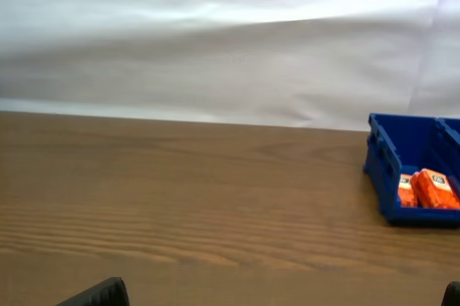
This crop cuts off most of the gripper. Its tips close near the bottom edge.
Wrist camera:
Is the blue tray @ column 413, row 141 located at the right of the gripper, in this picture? Yes.
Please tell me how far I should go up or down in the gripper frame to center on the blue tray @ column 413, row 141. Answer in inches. down 3.4
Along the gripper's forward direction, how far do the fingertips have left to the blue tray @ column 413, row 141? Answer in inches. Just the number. 15.3
